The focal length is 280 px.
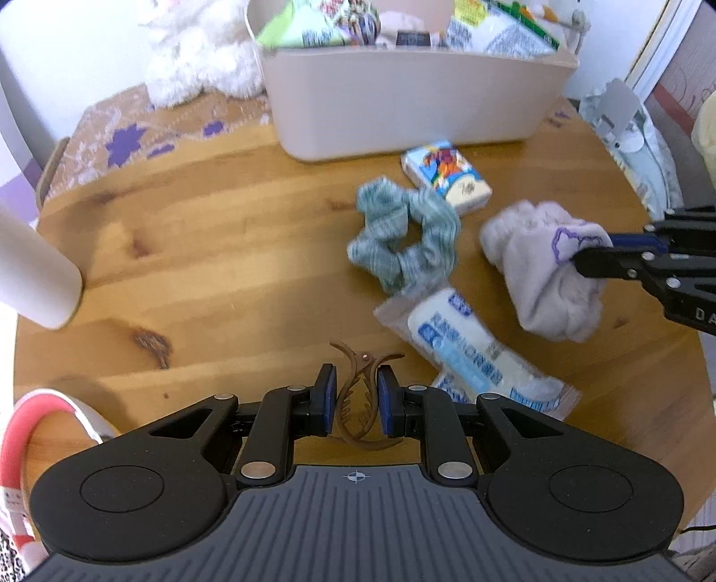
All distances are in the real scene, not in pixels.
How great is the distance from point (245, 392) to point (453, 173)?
22.0cm

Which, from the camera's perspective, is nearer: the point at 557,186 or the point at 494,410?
the point at 494,410

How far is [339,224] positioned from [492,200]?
13.2cm

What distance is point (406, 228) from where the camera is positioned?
17.6cm

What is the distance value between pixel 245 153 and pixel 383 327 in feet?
0.63

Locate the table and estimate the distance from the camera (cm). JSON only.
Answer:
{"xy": [215, 250], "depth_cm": 18.7}

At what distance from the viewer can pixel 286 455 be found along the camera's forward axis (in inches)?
2.36

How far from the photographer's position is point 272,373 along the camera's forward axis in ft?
0.55

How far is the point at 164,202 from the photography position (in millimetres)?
197

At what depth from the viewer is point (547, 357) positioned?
175 millimetres

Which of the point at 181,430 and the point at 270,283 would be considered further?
the point at 270,283

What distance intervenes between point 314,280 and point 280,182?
90 mm

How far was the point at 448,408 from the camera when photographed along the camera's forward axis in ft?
0.27

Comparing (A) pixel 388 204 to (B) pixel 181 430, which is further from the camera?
(A) pixel 388 204

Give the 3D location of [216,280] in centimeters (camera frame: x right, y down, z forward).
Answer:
(-9.8, -1.2, 18.2)

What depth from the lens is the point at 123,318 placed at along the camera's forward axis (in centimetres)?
16.8

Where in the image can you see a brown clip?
(360, 397)

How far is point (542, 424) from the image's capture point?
0.07 metres

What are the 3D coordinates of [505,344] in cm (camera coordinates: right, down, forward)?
(11.0, 3.3, 17.7)

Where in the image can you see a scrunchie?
(402, 238)
